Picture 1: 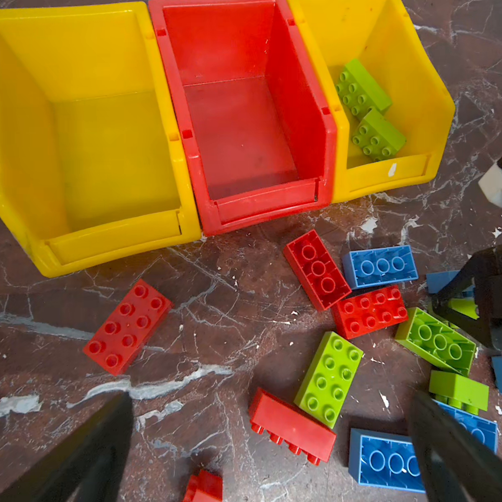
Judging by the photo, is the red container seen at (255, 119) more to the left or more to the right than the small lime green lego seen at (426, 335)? Left
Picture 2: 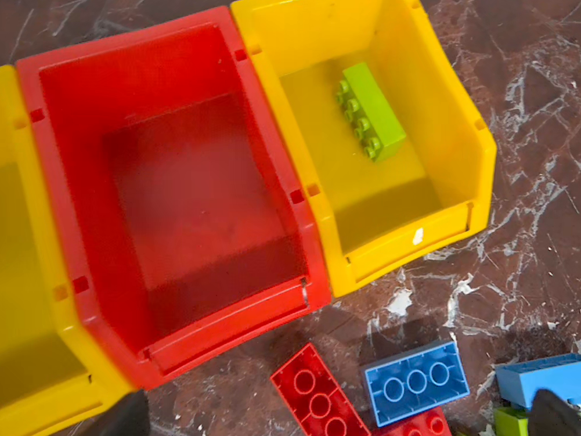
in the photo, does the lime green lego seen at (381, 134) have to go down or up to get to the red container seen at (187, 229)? Down
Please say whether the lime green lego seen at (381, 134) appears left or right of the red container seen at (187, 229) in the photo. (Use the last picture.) Right
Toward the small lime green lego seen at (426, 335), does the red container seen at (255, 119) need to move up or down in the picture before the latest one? Down
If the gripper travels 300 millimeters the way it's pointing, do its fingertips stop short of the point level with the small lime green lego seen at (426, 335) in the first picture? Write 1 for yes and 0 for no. 0
